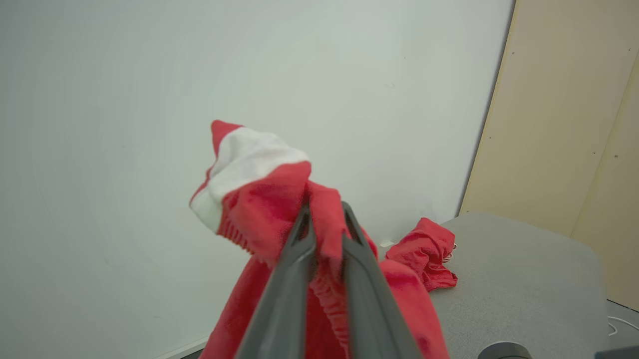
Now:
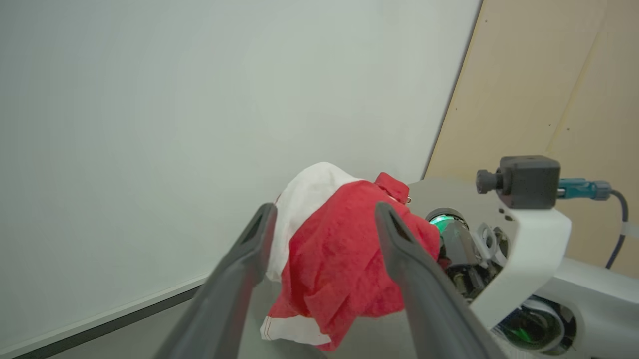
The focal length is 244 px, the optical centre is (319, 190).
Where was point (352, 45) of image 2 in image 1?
[383, 90]
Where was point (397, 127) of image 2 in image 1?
[429, 163]
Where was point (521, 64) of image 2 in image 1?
[556, 95]
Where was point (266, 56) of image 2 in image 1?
[303, 108]
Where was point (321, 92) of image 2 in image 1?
[354, 137]
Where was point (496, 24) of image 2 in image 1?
[525, 58]
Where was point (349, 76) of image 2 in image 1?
[380, 119]
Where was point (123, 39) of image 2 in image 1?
[179, 105]
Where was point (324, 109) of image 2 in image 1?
[357, 152]
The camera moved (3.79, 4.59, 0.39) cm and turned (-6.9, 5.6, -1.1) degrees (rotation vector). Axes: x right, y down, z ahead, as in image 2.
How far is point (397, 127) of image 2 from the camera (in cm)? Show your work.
Same point in image 1: (429, 163)
Lens distortion: small
Without the rotation = (429, 163) rotated by (6.9, -5.6, 1.1) degrees = (404, 136)
Parallax in y = 136 - 127 = 9 px, too small to triangulate
Depth by eye ≈ 124.2 cm
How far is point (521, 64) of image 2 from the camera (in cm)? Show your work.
Same point in image 1: (556, 95)
Lens distortion: too large to triangulate
Depth by eye ≈ 105.3 cm
